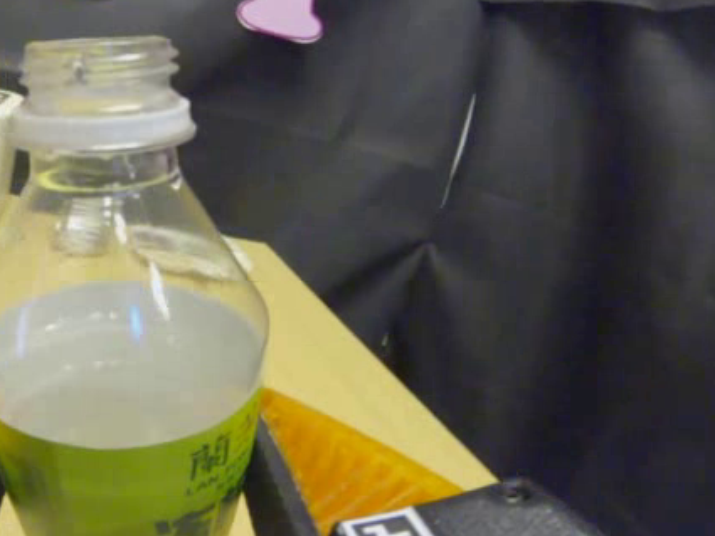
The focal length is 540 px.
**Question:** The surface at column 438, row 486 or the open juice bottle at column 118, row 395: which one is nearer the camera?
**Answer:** the open juice bottle at column 118, row 395

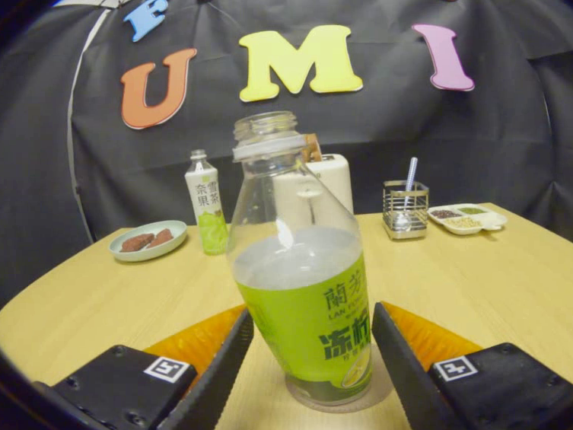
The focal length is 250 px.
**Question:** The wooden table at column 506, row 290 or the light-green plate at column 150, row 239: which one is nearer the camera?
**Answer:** the wooden table

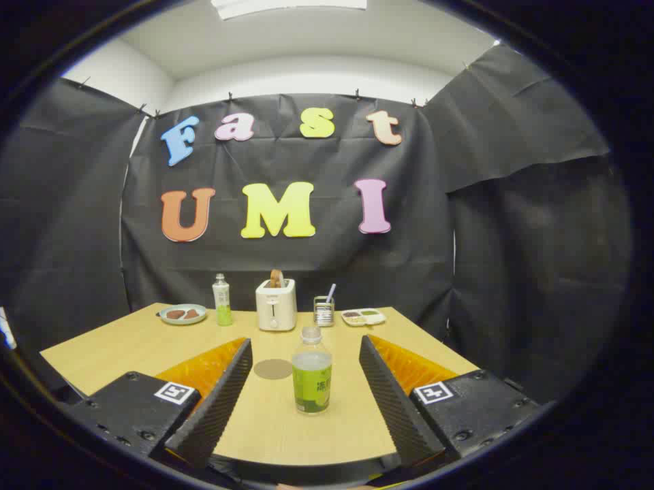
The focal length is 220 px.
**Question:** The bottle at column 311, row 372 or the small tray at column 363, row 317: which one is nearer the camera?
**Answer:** the bottle

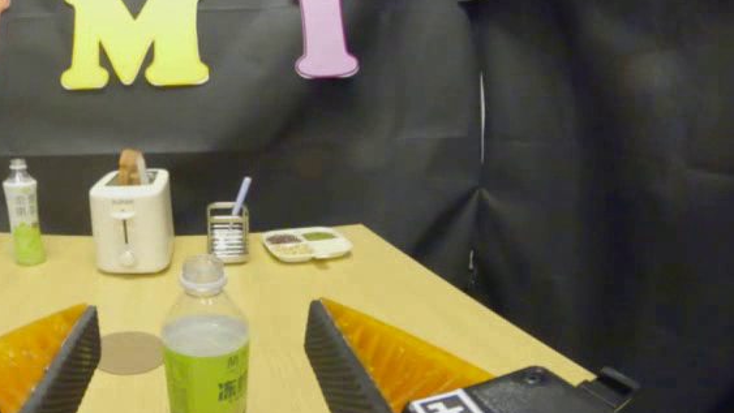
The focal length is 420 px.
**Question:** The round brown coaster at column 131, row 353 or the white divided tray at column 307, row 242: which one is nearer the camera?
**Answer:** the round brown coaster

